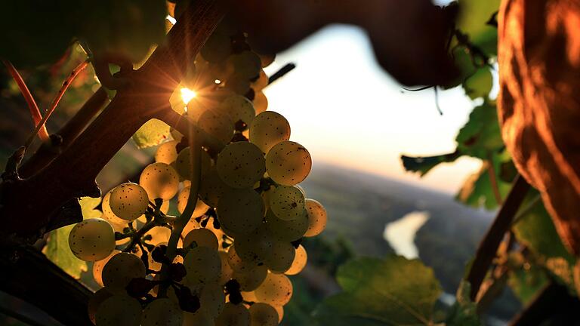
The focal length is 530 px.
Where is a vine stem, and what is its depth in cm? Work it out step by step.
Pixel: (495, 235)
Opposite edges: (471, 298), (522, 177)
Span in the image = √((522 - 471)² + (298 - 177)²) = 131 px
Physical span ≈ 6.3 cm
Depth = focal length · physical span / span in the image = 530 · 6.3 / 131 = 25.5 cm
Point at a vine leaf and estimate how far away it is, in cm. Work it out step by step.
Pixel: (151, 133)
Opposite edges: (135, 142), (168, 125)
Span in the image = √((168 - 135)² + (142 - 125)²) = 37 px
Physical span ≈ 1.2 cm
Depth = focal length · physical span / span in the image = 530 · 1.2 / 37 = 17.2 cm
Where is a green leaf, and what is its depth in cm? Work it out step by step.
Pixel: (427, 162)
Opposite edges: (403, 166), (460, 156)
Span in the image = √((460 - 403)² + (166 - 156)²) = 58 px
Physical span ≈ 3.3 cm
Depth = focal length · physical span / span in the image = 530 · 3.3 / 58 = 30.2 cm
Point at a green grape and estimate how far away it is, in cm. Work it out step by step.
Pixel: (241, 164)
Opposite edges: (216, 167), (265, 161)
Span in the image = √((265 - 216)² + (167 - 161)²) = 49 px
Physical span ≈ 1.4 cm
Depth = focal length · physical span / span in the image = 530 · 1.4 / 49 = 15.1 cm
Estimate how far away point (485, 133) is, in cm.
31.7
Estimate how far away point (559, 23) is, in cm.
13.3
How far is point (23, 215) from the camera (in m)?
0.13
